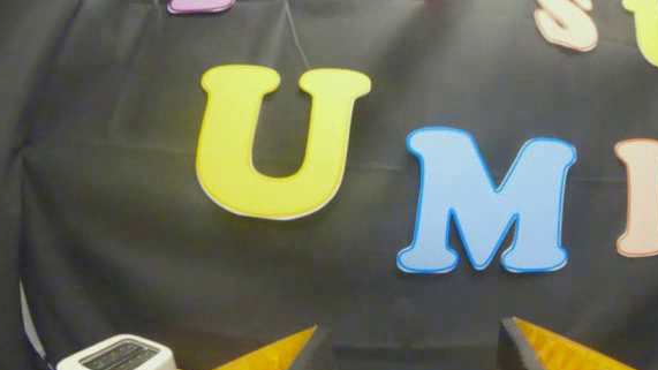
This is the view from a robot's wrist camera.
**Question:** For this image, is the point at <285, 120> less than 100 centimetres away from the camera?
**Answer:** yes

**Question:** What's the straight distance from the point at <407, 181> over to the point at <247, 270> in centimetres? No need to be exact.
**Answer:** 37 centimetres

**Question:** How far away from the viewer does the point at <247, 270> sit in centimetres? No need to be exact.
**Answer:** 71 centimetres

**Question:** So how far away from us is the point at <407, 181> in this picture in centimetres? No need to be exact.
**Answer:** 69 centimetres

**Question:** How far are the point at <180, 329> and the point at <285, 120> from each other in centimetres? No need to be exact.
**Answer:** 57 centimetres

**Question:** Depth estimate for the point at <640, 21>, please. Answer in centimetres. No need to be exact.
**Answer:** 64 centimetres

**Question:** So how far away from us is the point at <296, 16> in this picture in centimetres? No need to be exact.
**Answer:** 76 centimetres

